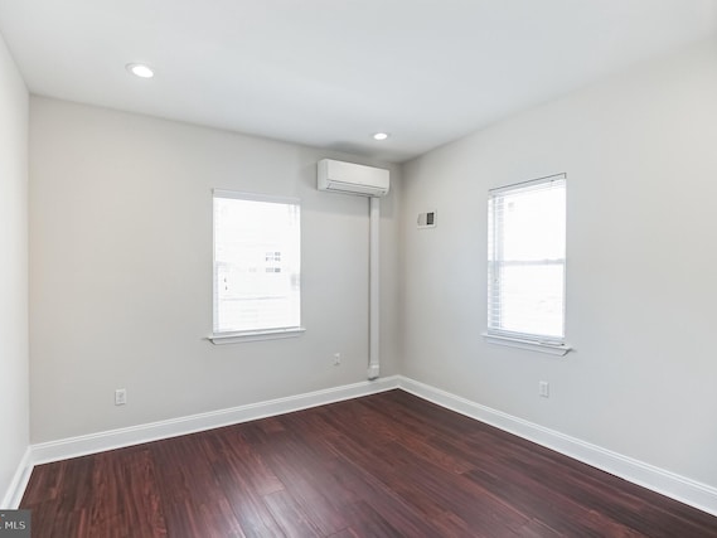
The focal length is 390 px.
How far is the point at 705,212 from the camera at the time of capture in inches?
88.4

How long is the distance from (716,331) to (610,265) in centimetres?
65

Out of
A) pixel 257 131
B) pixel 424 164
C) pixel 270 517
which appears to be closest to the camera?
pixel 270 517

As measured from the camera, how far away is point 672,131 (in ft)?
7.79

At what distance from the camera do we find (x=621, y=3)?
1.90 meters

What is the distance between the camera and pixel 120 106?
2869 mm

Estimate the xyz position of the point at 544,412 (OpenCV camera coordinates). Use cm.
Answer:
(144, 111, 303)

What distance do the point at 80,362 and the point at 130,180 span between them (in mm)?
1426

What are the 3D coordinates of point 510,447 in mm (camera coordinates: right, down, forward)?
(1162, 1368, 2985)

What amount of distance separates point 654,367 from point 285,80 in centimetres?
299

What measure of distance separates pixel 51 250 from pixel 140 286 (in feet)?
2.07

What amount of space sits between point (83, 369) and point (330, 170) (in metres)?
2.63

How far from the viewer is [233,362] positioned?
11.3ft

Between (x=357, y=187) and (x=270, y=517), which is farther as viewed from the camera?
(x=357, y=187)

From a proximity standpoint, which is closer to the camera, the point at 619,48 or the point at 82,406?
the point at 619,48

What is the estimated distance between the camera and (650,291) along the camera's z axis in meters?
2.46

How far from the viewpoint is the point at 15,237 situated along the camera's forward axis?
7.58 ft

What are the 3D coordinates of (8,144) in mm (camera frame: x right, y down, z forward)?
(-2010, -715, 2143)

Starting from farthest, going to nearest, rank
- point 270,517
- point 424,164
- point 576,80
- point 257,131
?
point 424,164
point 257,131
point 576,80
point 270,517

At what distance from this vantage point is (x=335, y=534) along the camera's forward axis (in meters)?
1.99

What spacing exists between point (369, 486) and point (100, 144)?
312 centimetres

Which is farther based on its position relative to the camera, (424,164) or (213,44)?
(424,164)

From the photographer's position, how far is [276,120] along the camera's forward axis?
321 cm
